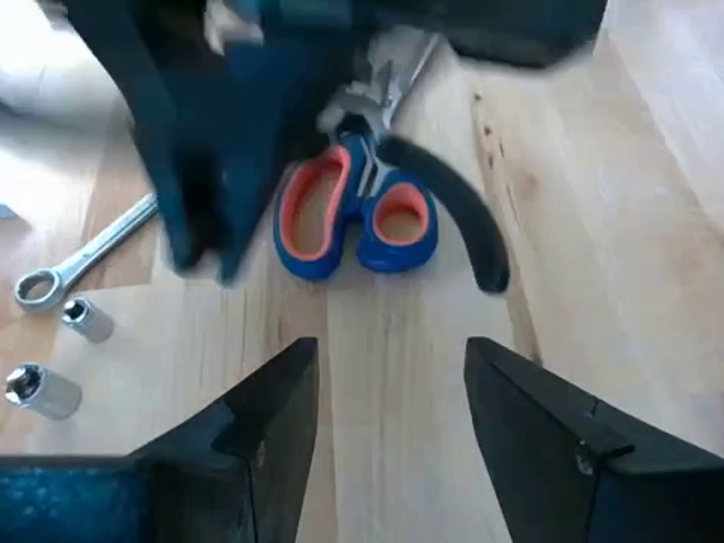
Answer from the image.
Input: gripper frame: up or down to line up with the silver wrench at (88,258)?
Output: You'd move down.
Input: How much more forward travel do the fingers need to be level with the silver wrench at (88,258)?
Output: 13.7 centimeters ahead.
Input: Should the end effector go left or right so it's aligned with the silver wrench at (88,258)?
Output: Should be left.
